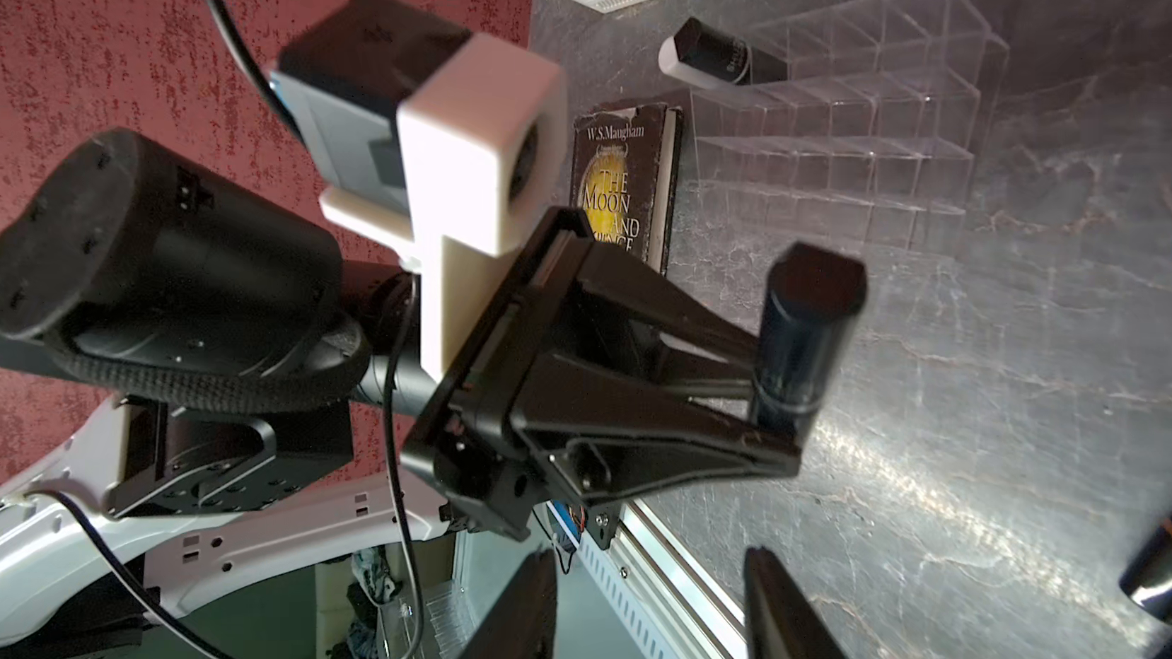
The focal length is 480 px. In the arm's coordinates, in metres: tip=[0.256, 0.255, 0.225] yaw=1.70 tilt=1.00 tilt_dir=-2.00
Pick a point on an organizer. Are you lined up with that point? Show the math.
Organizer: pixel (837, 153)
Going straight down, the gripper lands at: (1009, 428)
Error right in the image ≈ -0.084 m
Error up in the image ≈ 0.139 m
Image right, in the arm's axes = (cos(yaw), sin(yaw)) = (cos(1.70), sin(1.70)) = (-0.129, 0.992)
Image up, in the arm's axes = (-sin(yaw), cos(yaw)) = (-0.992, -0.129)
Move = error right · image right + error up · image up = -0.084 · (-0.129, 0.992) + 0.139 · (-0.992, -0.129) = (-0.127, -0.101) m
Target = tip + move = (0.256, 0.255) + (-0.127, -0.101) = (0.129, 0.154) m
Distance to move = √((-0.127)² + (-0.101)²) = 0.162 m
Lined up (within 0.02 m)? 0.162 ≥ 0.02, so no
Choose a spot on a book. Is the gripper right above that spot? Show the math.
Book: pixel (624, 156)
Going straight down, the gripper lands at: (1009, 428)
Error right in the image ≈ -0.275 m
Error up in the image ≈ 0.177 m
Image right, in the arm's axes = (cos(yaw), sin(yaw)) = (cos(1.70), sin(1.70)) = (-0.129, 0.992)
Image up, in the arm's axes = (-sin(yaw), cos(yaw)) = (-0.992, -0.129)
Move = error right · image right + error up · image up = -0.275 · (-0.129, 0.992) + 0.177 · (-0.992, -0.129) = (-0.140, -0.296) m
Target = tip + move = (0.256, 0.255) + (-0.140, -0.296) = (0.116, -0.041) m
Distance to move = √((-0.140)² + (-0.296)²) = 0.327 m
Lined up (within 0.02 m)? 0.327 ≥ 0.02, so no
